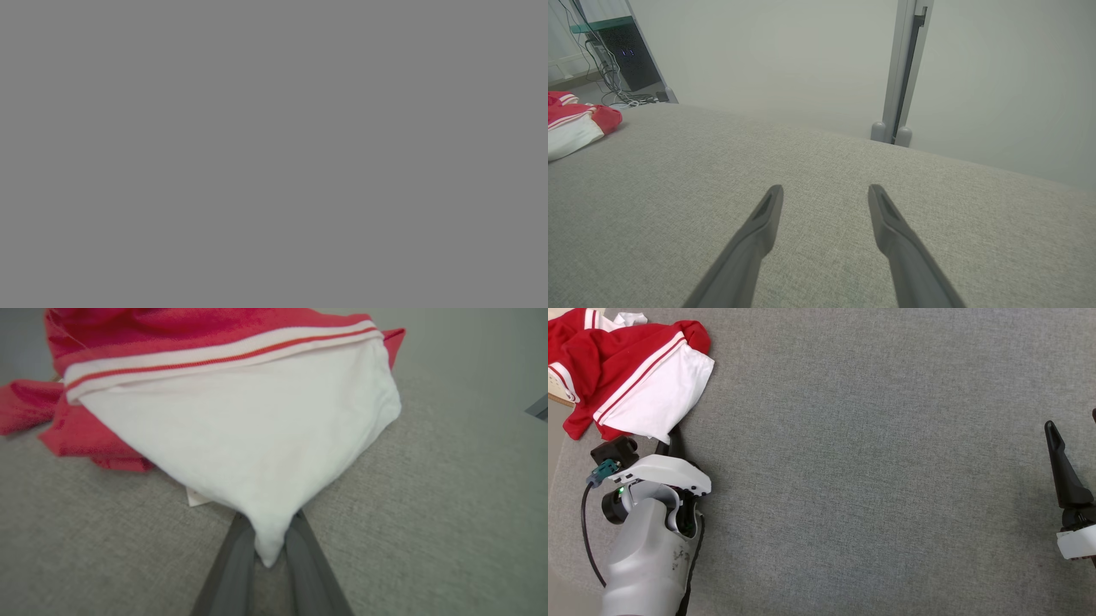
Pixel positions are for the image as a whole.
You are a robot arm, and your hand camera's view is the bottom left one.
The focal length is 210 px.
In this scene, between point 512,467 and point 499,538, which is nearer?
point 499,538

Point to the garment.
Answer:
[240, 437]

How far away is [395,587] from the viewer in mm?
79

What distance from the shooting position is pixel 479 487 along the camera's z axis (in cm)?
11.3

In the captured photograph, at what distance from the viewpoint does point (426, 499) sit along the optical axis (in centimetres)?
10.3

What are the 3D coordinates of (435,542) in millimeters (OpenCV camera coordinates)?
(71, 31, 91)

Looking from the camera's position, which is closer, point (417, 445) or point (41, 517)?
point (41, 517)

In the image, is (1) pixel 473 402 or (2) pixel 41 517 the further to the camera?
(1) pixel 473 402

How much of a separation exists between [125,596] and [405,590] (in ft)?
0.331

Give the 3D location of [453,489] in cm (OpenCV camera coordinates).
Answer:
(9.5, 1.0, 11.0)

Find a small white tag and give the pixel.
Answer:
(197, 499)

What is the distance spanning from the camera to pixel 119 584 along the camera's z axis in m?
0.069

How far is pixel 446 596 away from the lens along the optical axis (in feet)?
0.260

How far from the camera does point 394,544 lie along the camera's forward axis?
0.290 feet

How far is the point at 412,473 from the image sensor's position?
0.112m

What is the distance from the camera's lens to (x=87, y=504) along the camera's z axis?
0.082 meters

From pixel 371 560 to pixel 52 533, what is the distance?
0.123 metres

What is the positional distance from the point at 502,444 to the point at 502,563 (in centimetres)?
10.0

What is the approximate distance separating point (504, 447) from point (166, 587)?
21.7 centimetres
